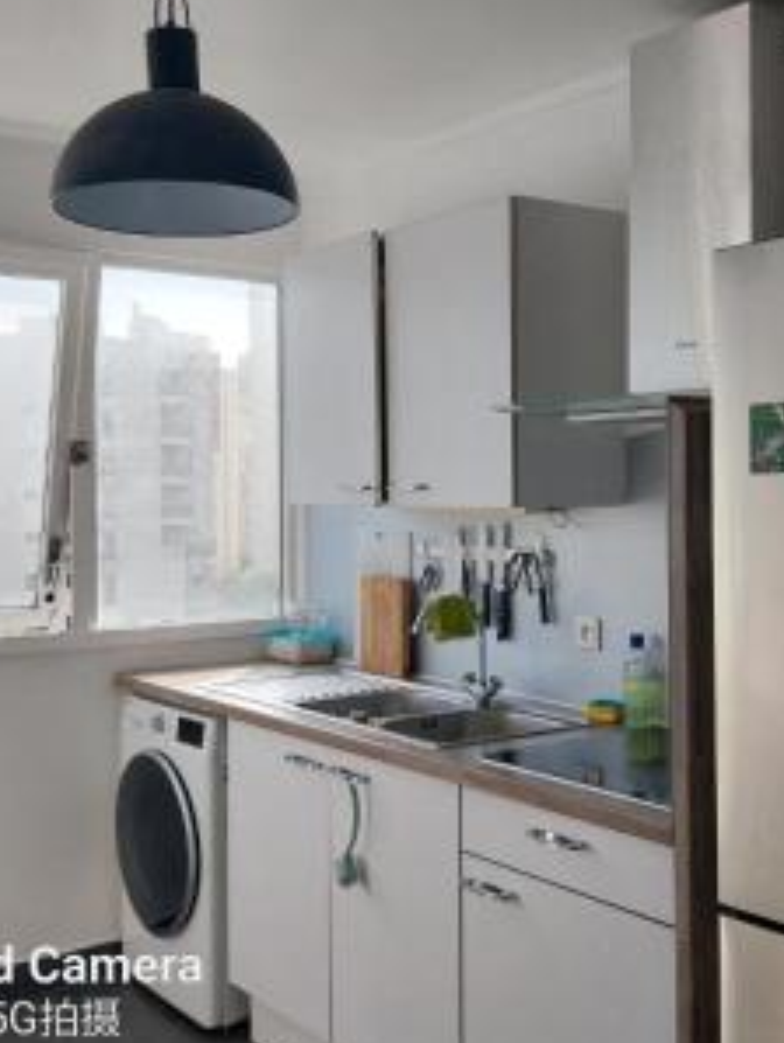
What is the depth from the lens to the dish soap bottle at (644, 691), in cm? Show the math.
Edge pixels: (644, 633), (644, 765)
True size across the view ≈ 30.3 cm
Size in pixels = 765 − 633 = 132 px
Focal length ≈ 1300 px
Depth = focal length × true size ÷ size in pixels = 1300 × 30.3 ÷ 132 = 298.4 cm
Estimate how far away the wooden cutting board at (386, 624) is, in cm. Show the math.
Edge pixels: (386, 571), (385, 676)
True size across the view ≈ 30.9 cm
Size in pixels = √((386 − 385)² + (676 − 571)²) = 105 px
Depth = focal length × true size ÷ size in pixels = 1300 × 30.9 ÷ 105 = 382.6 cm
